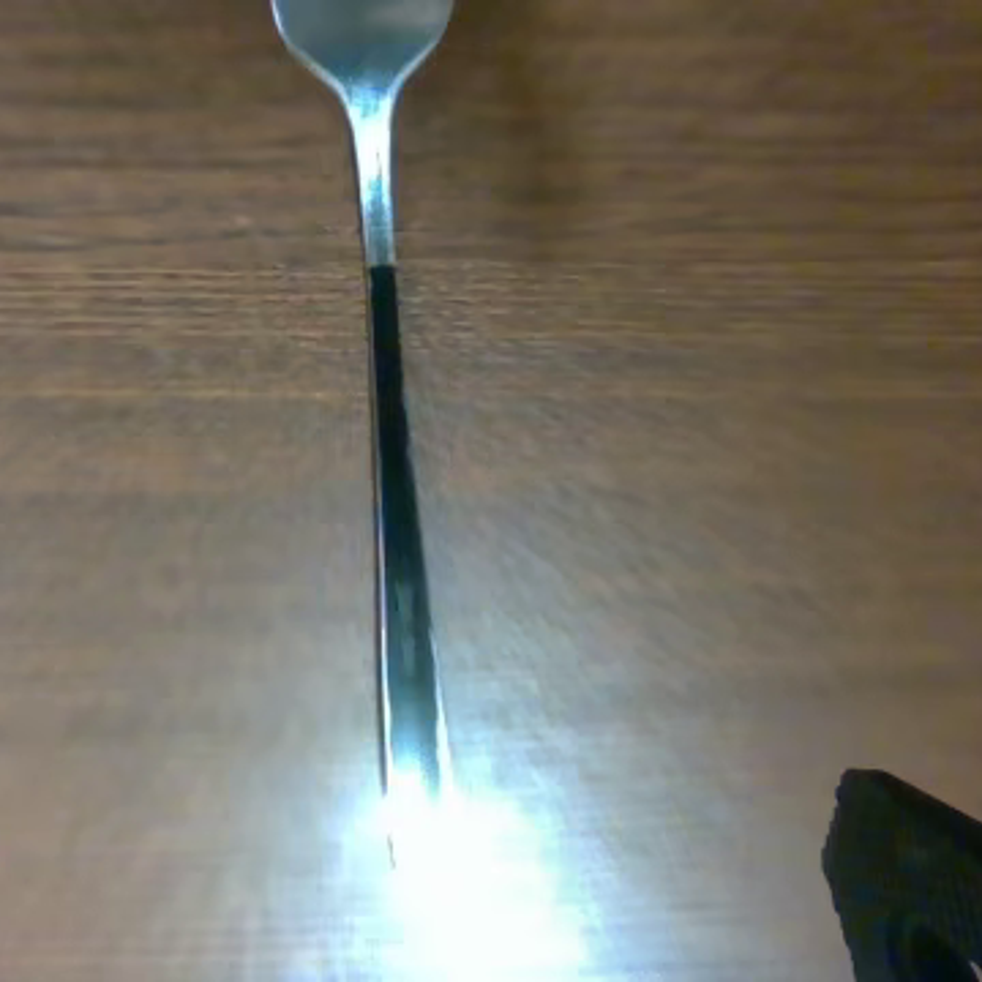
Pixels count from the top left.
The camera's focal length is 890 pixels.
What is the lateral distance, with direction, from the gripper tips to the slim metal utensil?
0.3 cm to the left
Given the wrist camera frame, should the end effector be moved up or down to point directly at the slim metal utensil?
up
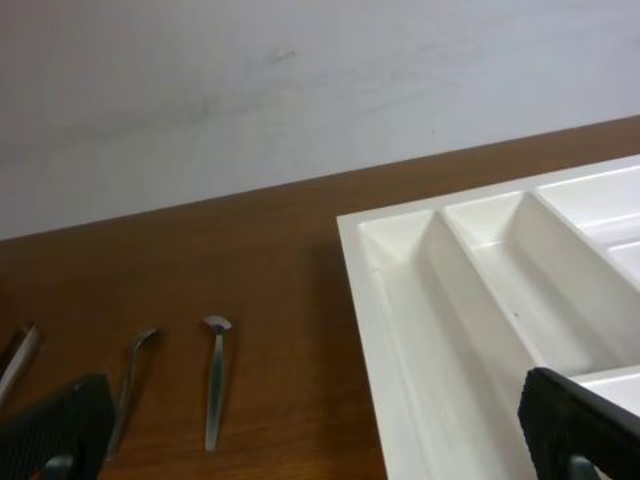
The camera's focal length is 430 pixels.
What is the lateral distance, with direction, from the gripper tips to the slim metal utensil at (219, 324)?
9.0 cm to the left
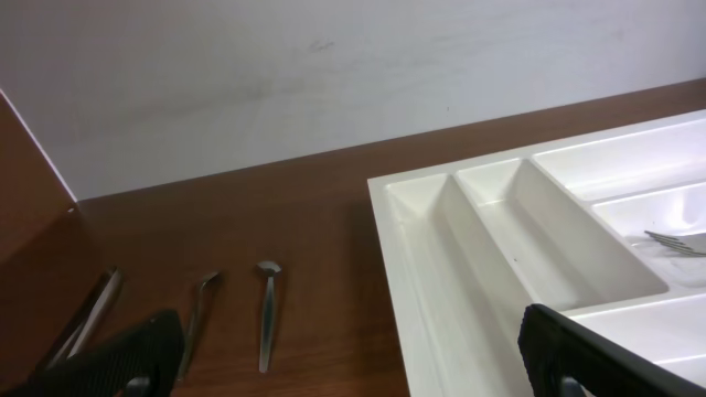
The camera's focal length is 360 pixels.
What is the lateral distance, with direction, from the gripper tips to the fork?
28.3 cm to the right
